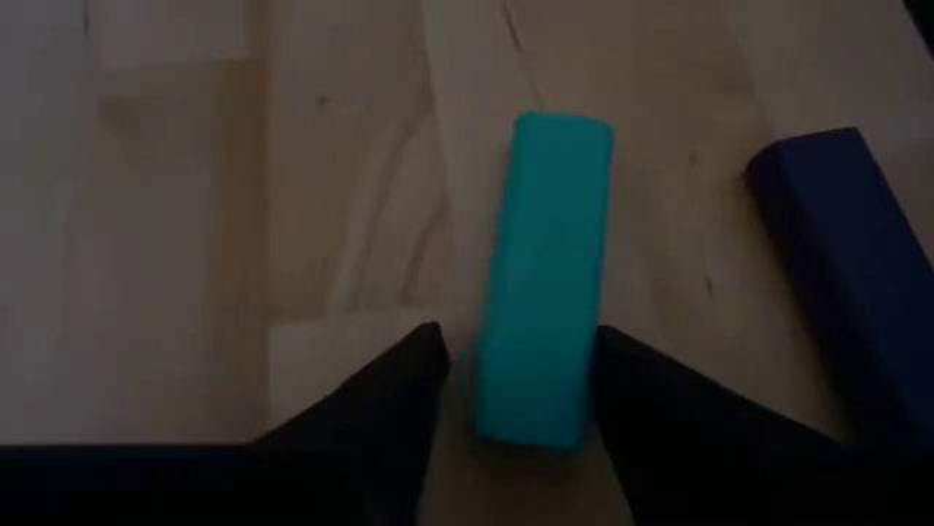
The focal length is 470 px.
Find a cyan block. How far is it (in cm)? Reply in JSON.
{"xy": [540, 278], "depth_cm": 8.8}
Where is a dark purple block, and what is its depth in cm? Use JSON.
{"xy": [845, 250], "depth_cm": 9.7}
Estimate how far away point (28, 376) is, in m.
0.093
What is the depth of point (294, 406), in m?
0.094
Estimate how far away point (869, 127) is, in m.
0.114
